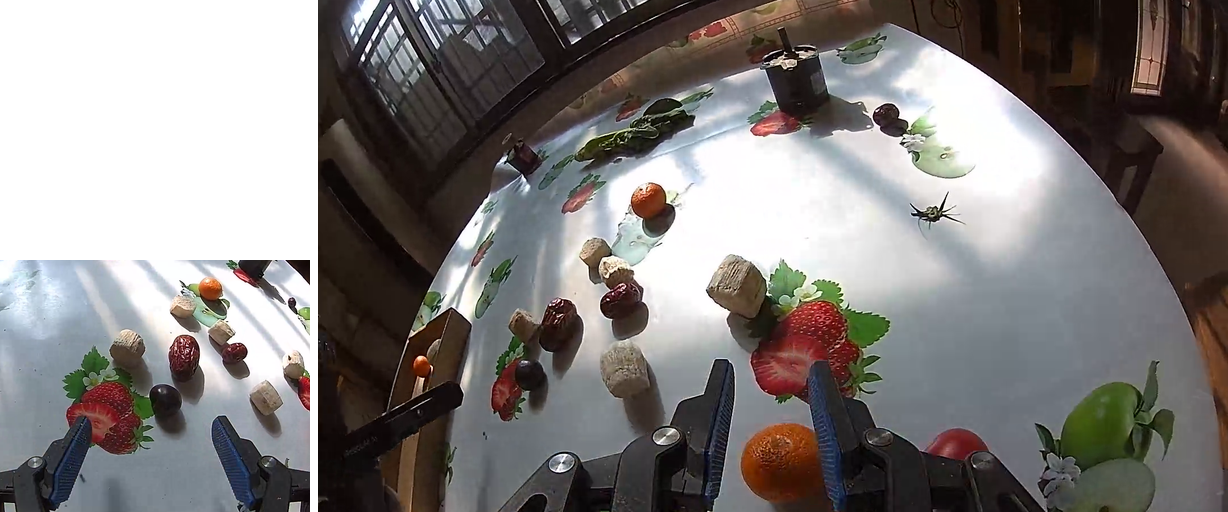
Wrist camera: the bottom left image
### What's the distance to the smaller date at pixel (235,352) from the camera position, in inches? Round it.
8

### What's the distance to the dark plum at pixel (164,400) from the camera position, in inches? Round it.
6

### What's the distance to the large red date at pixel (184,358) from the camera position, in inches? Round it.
7

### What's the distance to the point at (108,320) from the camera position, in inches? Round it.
8

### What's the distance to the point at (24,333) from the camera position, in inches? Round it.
7

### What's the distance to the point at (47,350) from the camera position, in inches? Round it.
7

